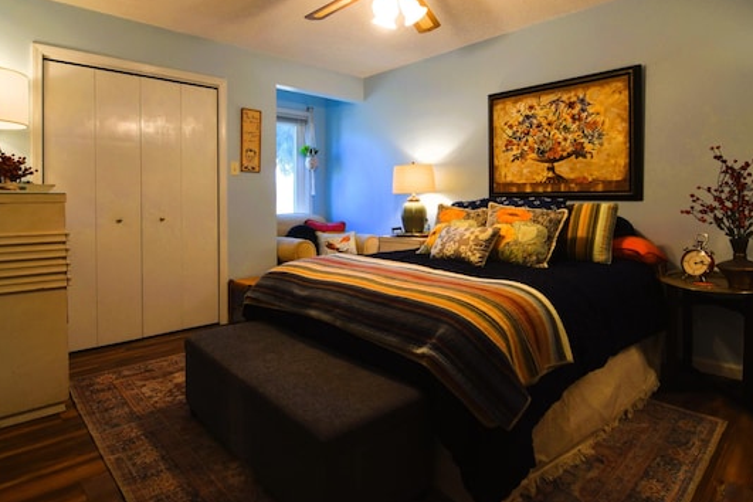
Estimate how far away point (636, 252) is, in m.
2.54
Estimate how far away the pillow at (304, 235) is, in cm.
442.2
